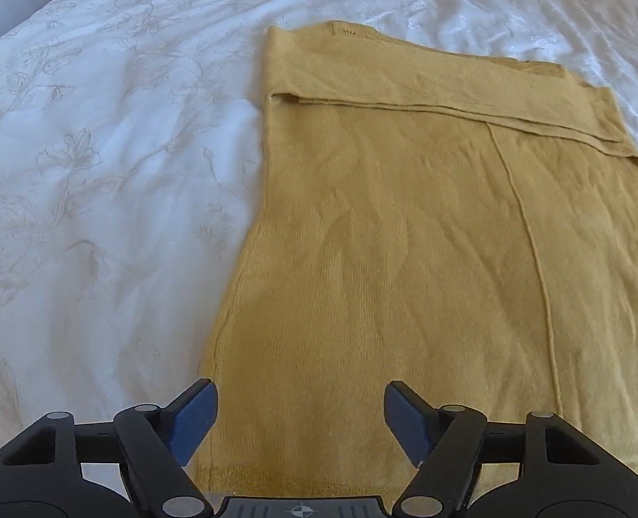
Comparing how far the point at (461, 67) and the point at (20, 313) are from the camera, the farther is the point at (461, 67).
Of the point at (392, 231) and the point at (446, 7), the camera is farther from the point at (446, 7).
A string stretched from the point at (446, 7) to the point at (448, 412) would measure 63.5 cm.
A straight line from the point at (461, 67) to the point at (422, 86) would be 7.9 cm long.
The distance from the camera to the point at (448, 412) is 9.8 cm.
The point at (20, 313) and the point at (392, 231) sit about 27.1 cm from each other.
